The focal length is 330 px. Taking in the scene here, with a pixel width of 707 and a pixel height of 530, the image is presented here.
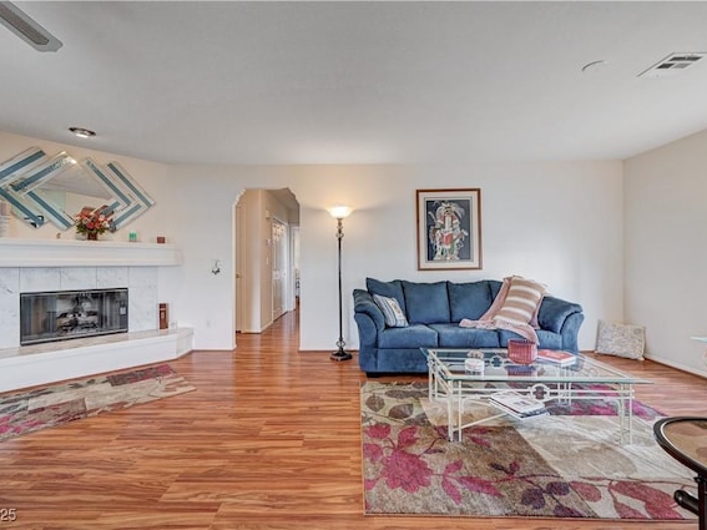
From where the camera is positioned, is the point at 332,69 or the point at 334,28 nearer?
the point at 334,28

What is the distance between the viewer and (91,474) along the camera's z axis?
1.79m

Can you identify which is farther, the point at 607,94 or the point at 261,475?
the point at 607,94

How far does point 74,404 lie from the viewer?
263 centimetres

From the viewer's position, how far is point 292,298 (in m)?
8.23

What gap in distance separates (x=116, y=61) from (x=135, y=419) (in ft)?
8.02

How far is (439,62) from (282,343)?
3897 mm

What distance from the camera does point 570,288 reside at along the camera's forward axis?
4.32m

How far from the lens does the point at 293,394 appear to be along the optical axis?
2915 millimetres

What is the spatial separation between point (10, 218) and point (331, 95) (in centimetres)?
341

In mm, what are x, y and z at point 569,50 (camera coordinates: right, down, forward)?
(1282, -1278, 2026)

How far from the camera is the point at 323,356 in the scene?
413cm

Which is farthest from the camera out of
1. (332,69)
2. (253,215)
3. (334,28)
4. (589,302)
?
(253,215)

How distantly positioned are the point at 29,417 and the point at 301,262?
284cm

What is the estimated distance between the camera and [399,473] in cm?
182

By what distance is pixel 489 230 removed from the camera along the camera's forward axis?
4352 millimetres

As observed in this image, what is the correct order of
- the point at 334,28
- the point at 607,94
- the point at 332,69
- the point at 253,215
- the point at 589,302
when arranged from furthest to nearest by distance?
the point at 253,215 → the point at 589,302 → the point at 607,94 → the point at 332,69 → the point at 334,28

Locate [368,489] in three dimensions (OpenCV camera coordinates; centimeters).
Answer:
(7, 114, 169)

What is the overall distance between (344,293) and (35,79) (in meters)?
3.40

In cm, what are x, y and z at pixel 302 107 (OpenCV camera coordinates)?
(-42, -128, 272)

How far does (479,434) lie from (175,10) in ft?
9.87

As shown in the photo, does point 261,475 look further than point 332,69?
No

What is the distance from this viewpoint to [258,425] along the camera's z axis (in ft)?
7.72
